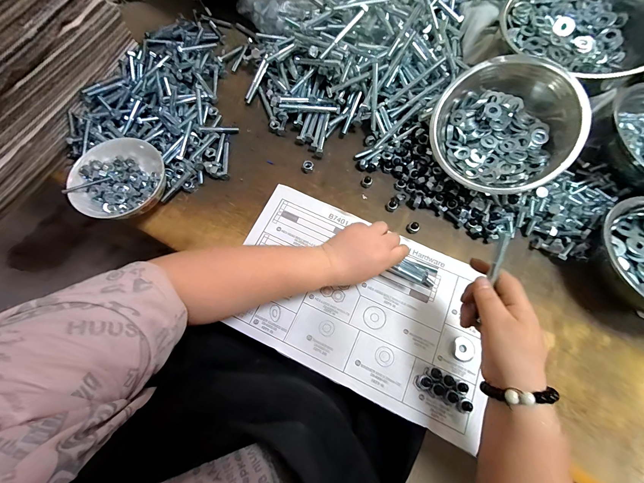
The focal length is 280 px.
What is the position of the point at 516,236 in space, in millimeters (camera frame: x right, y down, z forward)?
(299, -7, 423)

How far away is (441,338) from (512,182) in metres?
0.239

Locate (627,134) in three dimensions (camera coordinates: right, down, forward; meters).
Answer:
(0.485, -0.170, 0.439)

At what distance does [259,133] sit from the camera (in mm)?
505

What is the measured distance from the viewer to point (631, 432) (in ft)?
1.119

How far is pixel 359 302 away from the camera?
38.7cm

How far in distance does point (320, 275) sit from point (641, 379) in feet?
1.444

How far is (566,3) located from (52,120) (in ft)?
2.742

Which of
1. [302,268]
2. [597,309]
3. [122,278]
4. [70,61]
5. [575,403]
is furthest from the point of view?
[70,61]

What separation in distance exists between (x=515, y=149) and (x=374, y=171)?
20.4 cm

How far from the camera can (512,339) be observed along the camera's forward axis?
0.240 meters

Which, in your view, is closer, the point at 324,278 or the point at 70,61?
the point at 324,278

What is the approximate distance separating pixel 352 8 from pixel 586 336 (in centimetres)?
60.1

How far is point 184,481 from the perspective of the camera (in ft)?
0.532

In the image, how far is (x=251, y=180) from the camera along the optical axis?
463mm

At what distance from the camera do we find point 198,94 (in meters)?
0.492

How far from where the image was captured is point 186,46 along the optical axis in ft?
1.775

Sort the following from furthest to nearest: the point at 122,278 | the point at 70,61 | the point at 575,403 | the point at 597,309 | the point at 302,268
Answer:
the point at 70,61 → the point at 597,309 → the point at 575,403 → the point at 302,268 → the point at 122,278

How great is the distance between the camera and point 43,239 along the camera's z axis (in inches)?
29.18

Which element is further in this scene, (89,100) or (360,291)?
(89,100)

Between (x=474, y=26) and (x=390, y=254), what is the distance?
18.03 inches

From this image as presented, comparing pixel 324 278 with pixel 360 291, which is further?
pixel 360 291

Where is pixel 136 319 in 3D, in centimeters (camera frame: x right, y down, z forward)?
(-14.5, 6.1, 21.6)
